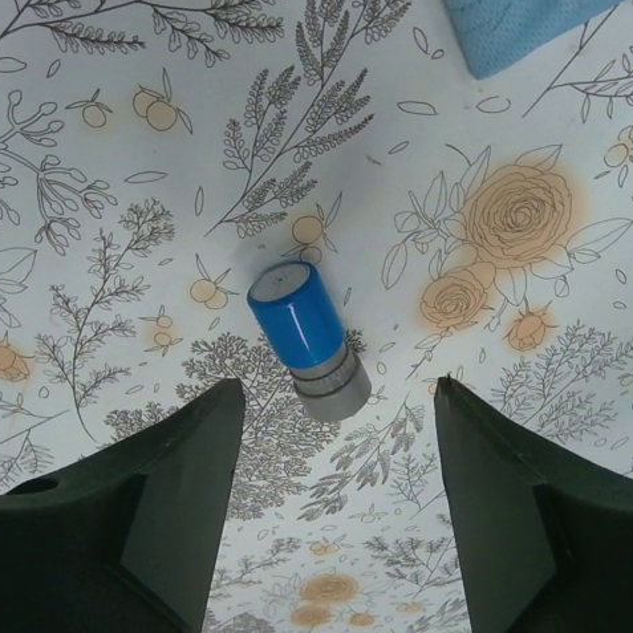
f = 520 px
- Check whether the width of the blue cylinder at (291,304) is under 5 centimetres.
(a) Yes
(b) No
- a
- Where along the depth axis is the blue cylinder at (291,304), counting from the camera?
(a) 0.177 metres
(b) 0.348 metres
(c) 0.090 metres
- a
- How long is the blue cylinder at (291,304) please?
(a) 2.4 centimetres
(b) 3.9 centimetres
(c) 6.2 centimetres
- b
